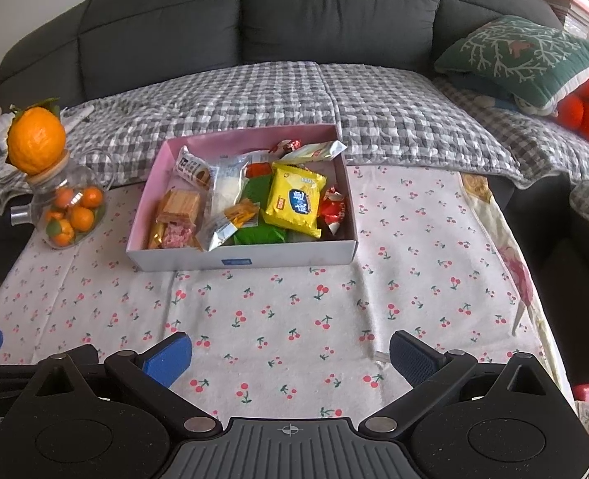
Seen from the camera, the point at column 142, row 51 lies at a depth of 75.9 centimetres.
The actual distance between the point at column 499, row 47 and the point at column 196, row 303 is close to 81.8 centimetres.
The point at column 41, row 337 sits 28.2 centimetres from the camera.
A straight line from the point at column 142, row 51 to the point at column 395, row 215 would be 90.8 centimetres long.
